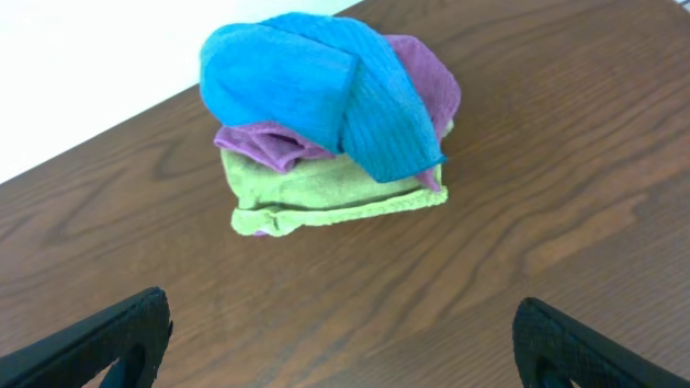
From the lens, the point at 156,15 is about thirty-six centimetres away.
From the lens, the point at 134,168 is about forty centimetres away.
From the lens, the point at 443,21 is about thirty-nine centimetres away.
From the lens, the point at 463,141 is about thirty-four centimetres away.
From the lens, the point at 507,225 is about thirty centimetres away.
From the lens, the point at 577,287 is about twenty-eight centimetres away.
